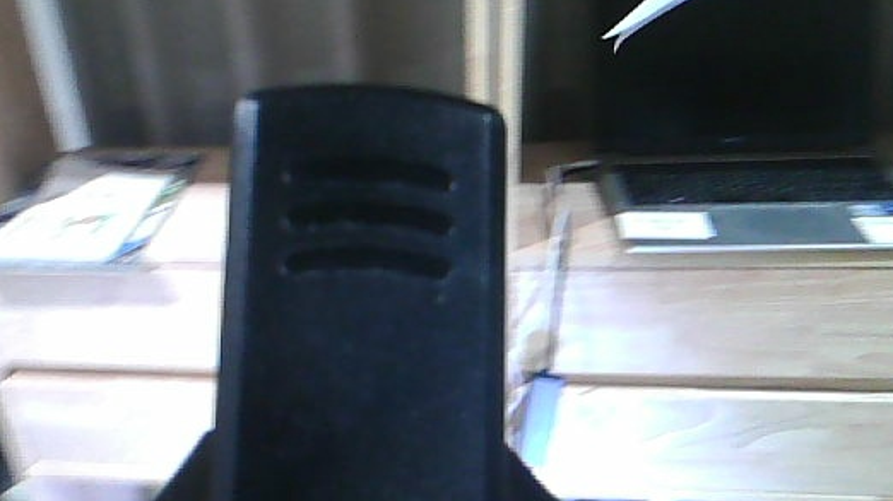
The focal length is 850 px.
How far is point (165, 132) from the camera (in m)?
1.22
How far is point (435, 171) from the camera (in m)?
0.10
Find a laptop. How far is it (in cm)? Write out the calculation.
Pixel: (736, 115)
Edge pixels: (597, 107), (872, 102)
Span in pixels = √((872 - 597)² + (107 - 102)²) = 275 px
Physical span ≈ 30.6 cm
Depth = focal length × physical span / span in pixels = 850 × 30.6 / 275 = 94.6 cm
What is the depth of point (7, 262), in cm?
90.1
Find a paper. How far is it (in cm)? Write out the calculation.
Pixel: (633, 224)
Edge pixels: (616, 226), (714, 226)
Span in pixels = 714 - 616 = 98 px
Physical span ≈ 9.3 cm
Depth = focal length × physical span / span in pixels = 850 × 9.3 / 98 = 80.7 cm
